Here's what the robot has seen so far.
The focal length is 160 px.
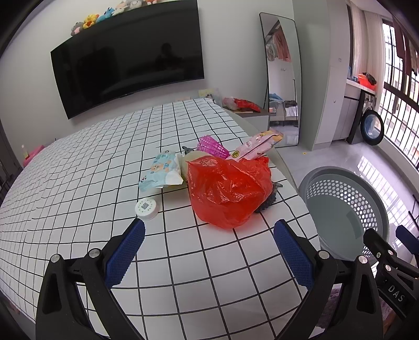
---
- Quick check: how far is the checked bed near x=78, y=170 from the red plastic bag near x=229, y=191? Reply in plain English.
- That's roughly 43.1 cm.
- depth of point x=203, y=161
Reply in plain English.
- Roughly 19.6 cm.
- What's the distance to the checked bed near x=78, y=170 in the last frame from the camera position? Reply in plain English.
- 34.4 cm.
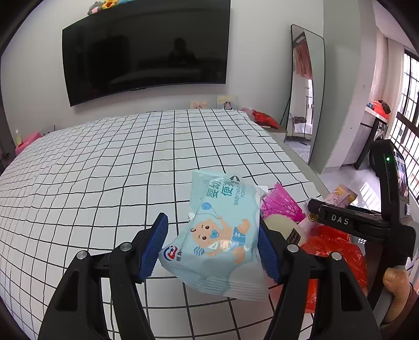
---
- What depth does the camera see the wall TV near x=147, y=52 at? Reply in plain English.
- The camera is 86.7 cm from the wall TV near x=147, y=52.
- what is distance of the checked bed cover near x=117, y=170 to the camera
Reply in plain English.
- It's 29.3 cm away.
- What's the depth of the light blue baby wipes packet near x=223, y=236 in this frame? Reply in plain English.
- Approximately 9.2 cm.
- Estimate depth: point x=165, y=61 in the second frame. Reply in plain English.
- The camera is 94.8 cm from point x=165, y=61 in the second frame.
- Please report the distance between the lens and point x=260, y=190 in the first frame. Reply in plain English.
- Roughly 16.3 cm from the viewpoint.
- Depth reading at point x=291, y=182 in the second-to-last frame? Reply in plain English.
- Close to 26.8 cm.
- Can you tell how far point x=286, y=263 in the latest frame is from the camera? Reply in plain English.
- Looks like 6.4 cm.
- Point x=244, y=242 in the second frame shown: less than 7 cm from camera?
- No
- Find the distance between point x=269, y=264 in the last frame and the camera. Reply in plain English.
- Depth: 7.3 cm.
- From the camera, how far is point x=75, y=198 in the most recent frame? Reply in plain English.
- Depth: 22.8 cm.
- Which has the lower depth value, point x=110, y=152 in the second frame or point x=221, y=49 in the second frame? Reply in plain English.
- Point x=110, y=152 in the second frame is closer to the camera.
